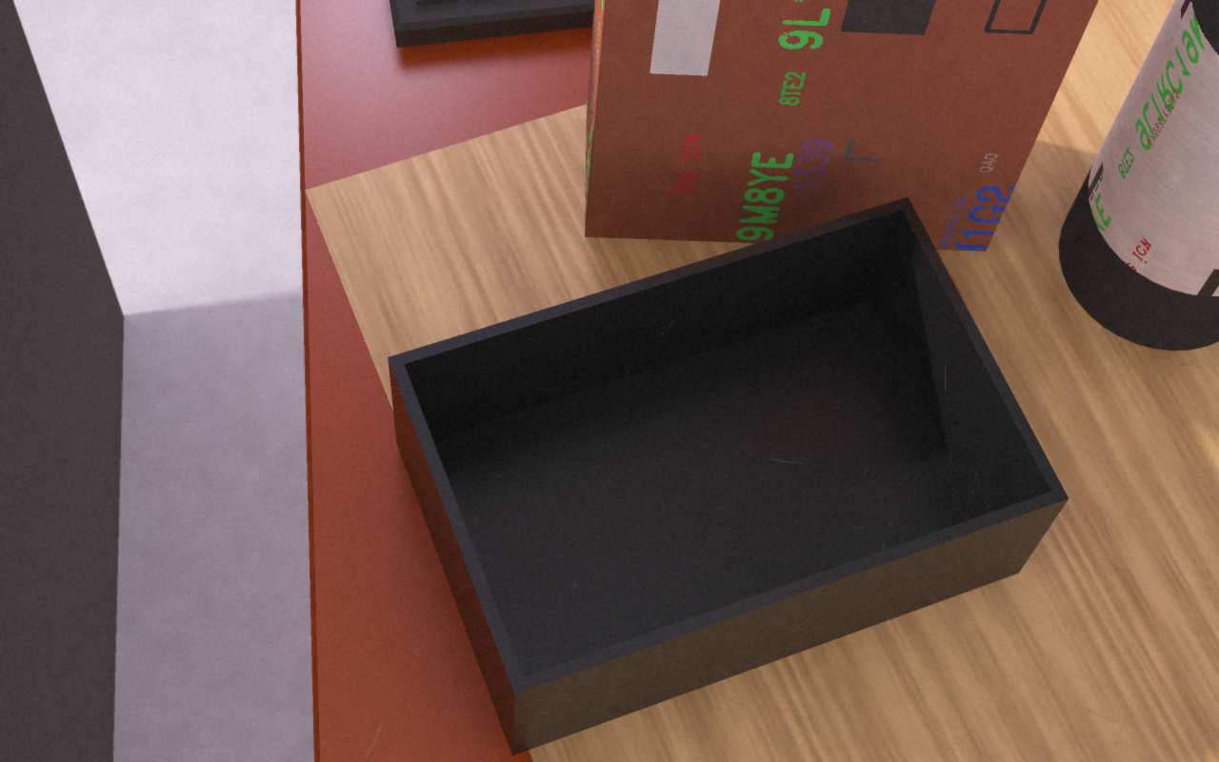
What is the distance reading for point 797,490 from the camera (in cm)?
65.3

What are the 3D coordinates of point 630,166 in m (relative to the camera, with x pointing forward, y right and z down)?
(0.656, 0.007, -0.074)

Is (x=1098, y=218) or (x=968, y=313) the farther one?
(x=1098, y=218)

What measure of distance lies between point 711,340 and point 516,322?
90 millimetres

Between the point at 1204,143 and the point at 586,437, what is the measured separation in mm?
225

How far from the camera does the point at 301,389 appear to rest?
1.653 metres

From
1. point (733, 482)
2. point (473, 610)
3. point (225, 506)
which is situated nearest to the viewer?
point (473, 610)

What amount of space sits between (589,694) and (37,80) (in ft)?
3.030

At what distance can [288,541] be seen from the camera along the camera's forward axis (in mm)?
1588

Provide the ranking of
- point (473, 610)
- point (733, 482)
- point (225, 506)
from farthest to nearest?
point (225, 506), point (733, 482), point (473, 610)

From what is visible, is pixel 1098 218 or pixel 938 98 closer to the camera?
pixel 938 98

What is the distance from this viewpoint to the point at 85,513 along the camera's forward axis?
4.715 ft

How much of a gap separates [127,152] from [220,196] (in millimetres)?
100

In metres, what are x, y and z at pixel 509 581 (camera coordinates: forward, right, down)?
(0.632, -0.033, 0.067)

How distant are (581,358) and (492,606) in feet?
0.367

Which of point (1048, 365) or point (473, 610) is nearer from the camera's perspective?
point (473, 610)

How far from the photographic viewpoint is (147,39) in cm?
181.5

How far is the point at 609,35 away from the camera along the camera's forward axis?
0.592 meters

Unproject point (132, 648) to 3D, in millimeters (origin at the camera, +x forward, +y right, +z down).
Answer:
(1538, -387, 217)

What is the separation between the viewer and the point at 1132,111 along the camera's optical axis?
625mm

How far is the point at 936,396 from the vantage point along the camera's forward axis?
65.8cm

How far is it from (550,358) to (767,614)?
0.118 m

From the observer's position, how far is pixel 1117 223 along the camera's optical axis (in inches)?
25.66
